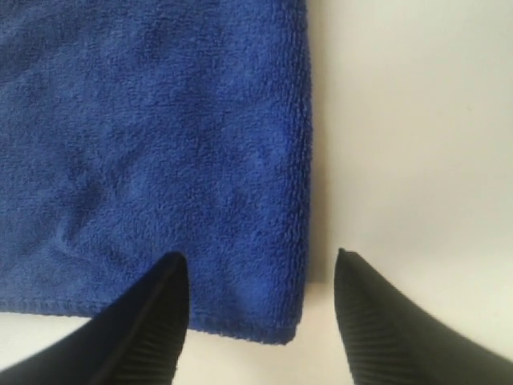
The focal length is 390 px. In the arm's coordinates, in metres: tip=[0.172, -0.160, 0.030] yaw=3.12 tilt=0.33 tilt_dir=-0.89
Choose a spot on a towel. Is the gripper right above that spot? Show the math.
Towel: at (155, 130)
Spot straight below the gripper: (265, 271)
Offset right in the picture ≈ -0.039 m
Offset up in the picture ≈ 0.045 m
Picture right, in the arm's axes = (cos(yaw), sin(yaw)) = (cos(3.12), sin(3.12)) = (-1.000, 0.022)
Picture up, in the arm's axes = (-sin(yaw), cos(yaw)) = (-0.022, -1.000)
Move = offset right · picture right + offset up · picture up = -0.039 · (-1.000, 0.022) + 0.045 · (-0.022, -1.000) = (0.038, -0.046) m
Goal = tip + move = (0.172, -0.160) + (0.038, -0.046) = (0.210, -0.206) m
Distance to move = √(0.038² + (-0.046)²) = 0.060 m
Lined up (within 0.02 m)? 0.060 ≥ 0.02, so no
